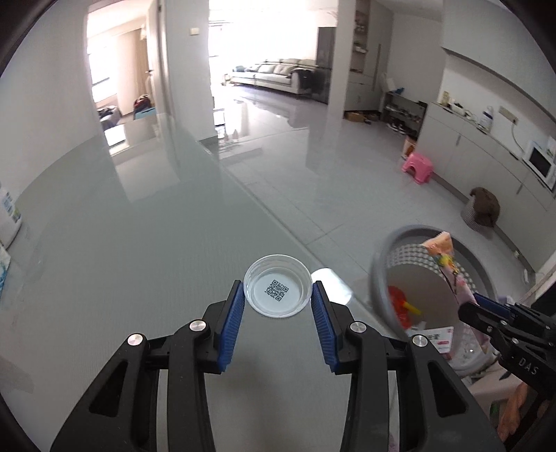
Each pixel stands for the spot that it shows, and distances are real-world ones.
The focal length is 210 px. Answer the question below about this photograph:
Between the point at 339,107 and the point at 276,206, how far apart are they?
8.424 feet

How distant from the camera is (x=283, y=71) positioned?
3.94m

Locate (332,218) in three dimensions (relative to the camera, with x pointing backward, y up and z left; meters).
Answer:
(-1.365, 0.091, -0.351)

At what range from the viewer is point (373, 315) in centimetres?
19.0

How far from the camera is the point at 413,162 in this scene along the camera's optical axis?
1.76 meters

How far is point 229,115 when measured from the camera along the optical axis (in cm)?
290.3

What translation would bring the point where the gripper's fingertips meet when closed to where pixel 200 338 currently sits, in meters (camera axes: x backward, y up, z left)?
(0.061, -0.005, 0.029)

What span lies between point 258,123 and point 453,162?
2.45 meters

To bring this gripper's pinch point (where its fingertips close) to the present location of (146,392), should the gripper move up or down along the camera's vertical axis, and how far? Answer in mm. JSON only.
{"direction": "down", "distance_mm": 17}

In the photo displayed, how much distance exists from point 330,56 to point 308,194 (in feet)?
10.64

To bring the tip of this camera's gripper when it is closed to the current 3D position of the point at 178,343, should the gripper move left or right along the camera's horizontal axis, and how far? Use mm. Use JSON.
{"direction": "left", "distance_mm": 35}

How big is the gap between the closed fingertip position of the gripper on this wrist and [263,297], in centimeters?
1.6

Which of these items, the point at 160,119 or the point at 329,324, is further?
the point at 160,119

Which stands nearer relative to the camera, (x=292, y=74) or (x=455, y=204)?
(x=455, y=204)

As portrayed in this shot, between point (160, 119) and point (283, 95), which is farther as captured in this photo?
point (283, 95)

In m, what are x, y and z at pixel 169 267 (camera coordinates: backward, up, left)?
(-0.220, -0.039, 0.125)

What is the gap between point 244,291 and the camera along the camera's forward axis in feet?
0.37

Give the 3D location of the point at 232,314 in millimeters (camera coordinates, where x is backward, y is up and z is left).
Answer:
(-89, -37, 20)

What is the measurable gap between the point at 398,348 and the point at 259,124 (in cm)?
294.7

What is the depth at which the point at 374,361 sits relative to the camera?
0.181 feet

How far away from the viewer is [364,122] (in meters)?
2.94

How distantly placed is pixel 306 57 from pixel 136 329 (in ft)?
17.02

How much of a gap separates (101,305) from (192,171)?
0.908ft

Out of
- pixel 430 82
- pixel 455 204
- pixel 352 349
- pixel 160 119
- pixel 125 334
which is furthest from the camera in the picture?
pixel 430 82

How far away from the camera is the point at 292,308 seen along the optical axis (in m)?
0.11

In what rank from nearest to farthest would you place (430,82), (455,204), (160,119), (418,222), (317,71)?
(160,119), (418,222), (455,204), (430,82), (317,71)

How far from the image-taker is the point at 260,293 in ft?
0.39
